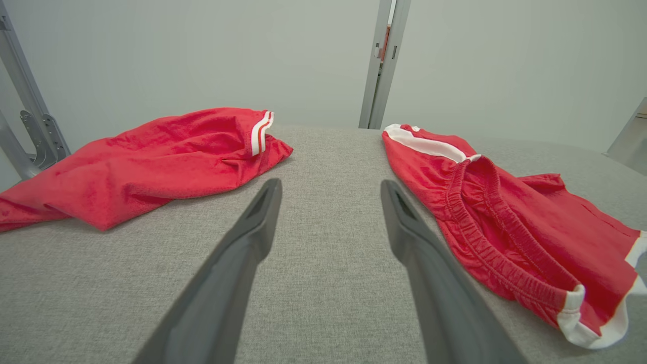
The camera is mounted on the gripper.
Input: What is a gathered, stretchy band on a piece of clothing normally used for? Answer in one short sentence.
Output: It keeps the garment snugly in place on the body.
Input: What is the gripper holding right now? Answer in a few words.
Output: Nothing, it's empty
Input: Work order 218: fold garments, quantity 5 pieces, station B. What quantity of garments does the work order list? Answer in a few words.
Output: 5 pieces
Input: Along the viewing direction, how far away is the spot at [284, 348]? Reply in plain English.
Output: The depth of the spot at [284, 348] is 17 cm.
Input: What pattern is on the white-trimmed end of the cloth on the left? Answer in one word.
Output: Stripes
